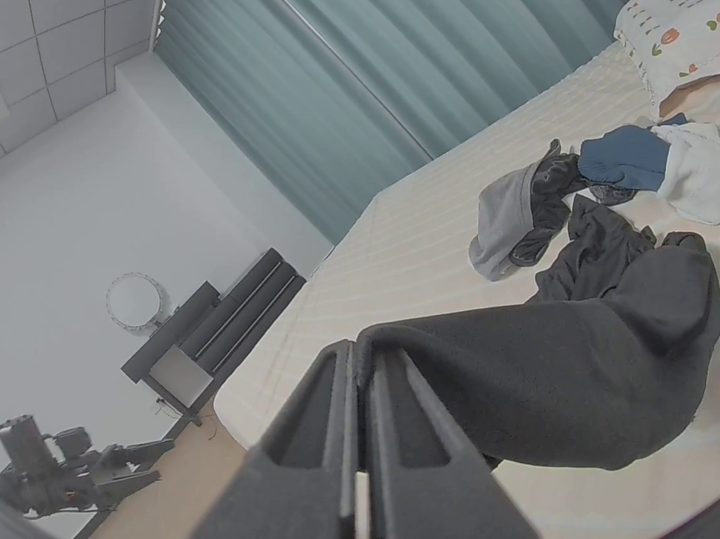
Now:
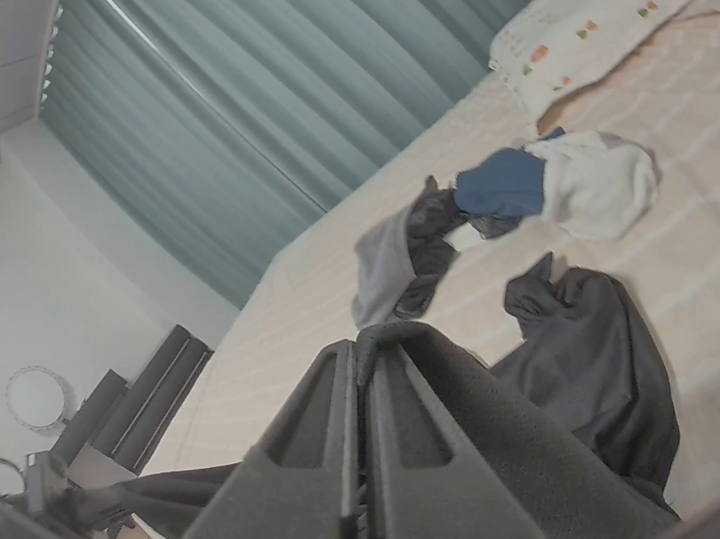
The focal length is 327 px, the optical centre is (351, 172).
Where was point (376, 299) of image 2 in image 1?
[496, 244]
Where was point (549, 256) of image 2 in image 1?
[657, 228]
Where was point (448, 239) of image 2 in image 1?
[566, 200]
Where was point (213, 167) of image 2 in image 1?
[323, 105]
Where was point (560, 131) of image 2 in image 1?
[682, 117]
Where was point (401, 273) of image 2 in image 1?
[522, 223]
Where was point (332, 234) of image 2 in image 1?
[439, 181]
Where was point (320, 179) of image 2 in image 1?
[429, 127]
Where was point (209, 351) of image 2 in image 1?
[299, 276]
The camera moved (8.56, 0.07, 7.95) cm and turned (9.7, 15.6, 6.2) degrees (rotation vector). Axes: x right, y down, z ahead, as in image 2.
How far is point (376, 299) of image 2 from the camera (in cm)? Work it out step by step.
Same point in image 1: (496, 244)
Lens distortion: too large to triangulate
Estimated depth ≈ 51.5 cm
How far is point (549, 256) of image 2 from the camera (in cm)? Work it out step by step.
Same point in image 1: (657, 228)
Lens distortion: too large to triangulate
Estimated depth ≈ 35.7 cm
